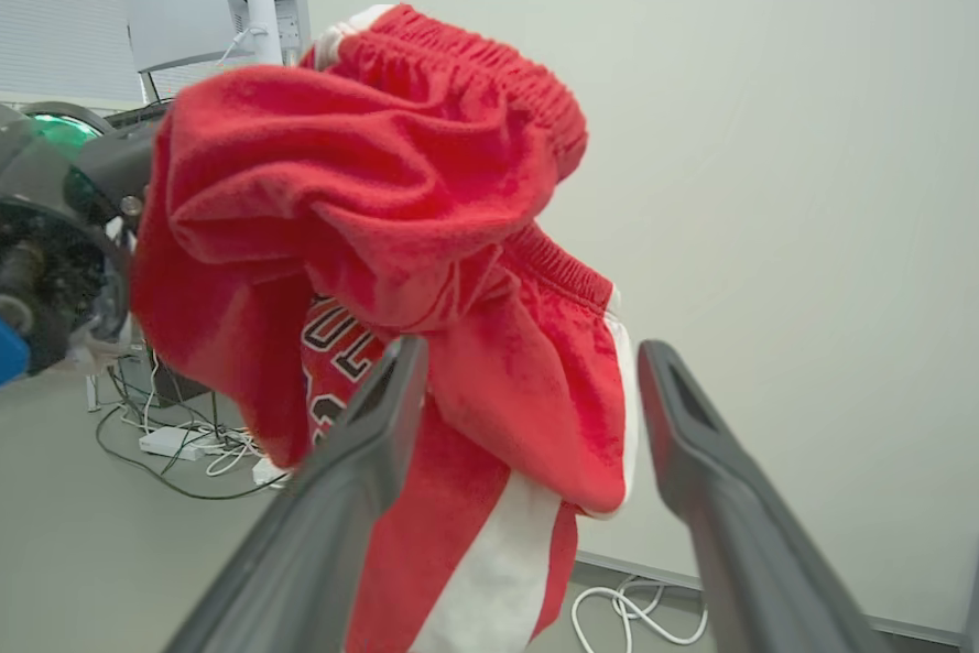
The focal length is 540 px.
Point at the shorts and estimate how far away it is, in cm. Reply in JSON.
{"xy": [388, 263], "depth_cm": 9.8}
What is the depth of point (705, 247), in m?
0.665
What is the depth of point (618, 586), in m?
0.873
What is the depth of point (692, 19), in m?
0.609
